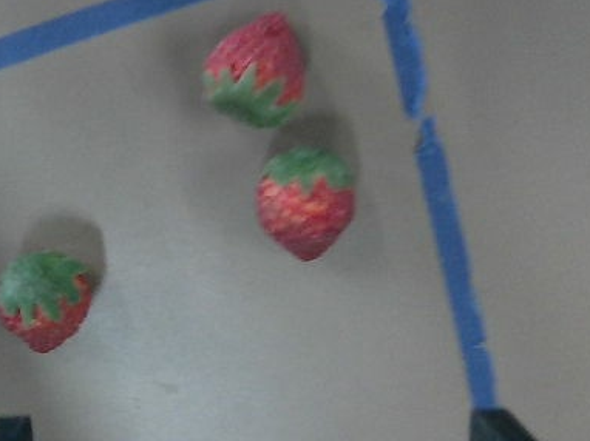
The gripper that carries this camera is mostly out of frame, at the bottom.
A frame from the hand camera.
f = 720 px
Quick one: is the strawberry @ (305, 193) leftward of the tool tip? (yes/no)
no

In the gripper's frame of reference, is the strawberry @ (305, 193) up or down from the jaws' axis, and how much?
up by 45 mm

